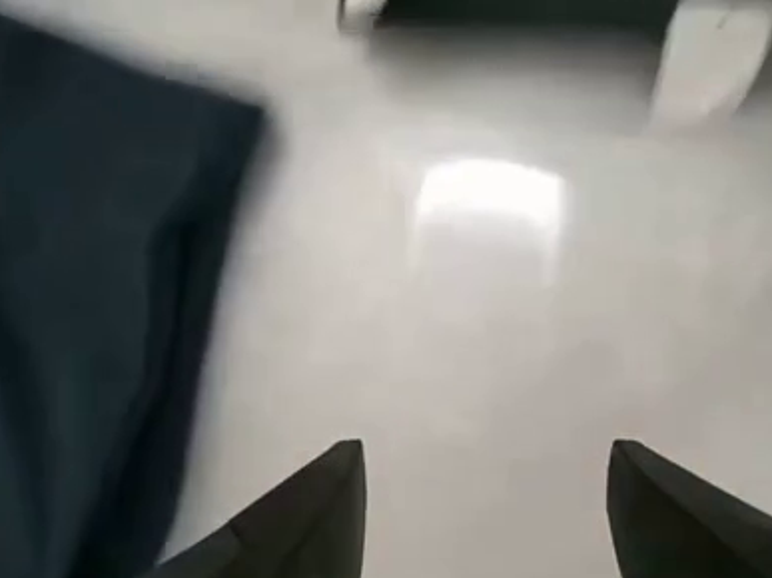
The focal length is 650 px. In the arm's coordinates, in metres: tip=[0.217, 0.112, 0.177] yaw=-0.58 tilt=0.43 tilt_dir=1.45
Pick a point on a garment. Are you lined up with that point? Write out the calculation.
Garment: at (42, 341)
Where the gripper would land: (531, 415)
Offset right in the image ≈ -0.244 m
Offset up in the image ≈ 0.033 m
Image right, in the arm's axes = (cos(yaw), sin(yaw)) = (cos(-0.58), sin(-0.58)) = (0.836, -0.548)
Image up, in the arm's axes = (-sin(yaw), cos(yaw)) = (0.548, 0.836)
Move = offset right × image right + offset up × image up = -0.244 × (0.836, -0.548) + 0.033 × (0.548, 0.836) = (-0.186, 0.161) m
Target = tip + move = (0.217, 0.112) + (-0.186, 0.161) = (0.031, 0.273) m
Length of the move = √((-0.186)² + 0.161²) = 0.246 m
Lined up (within 0.02 m)? 0.246 ≥ 0.02, so no
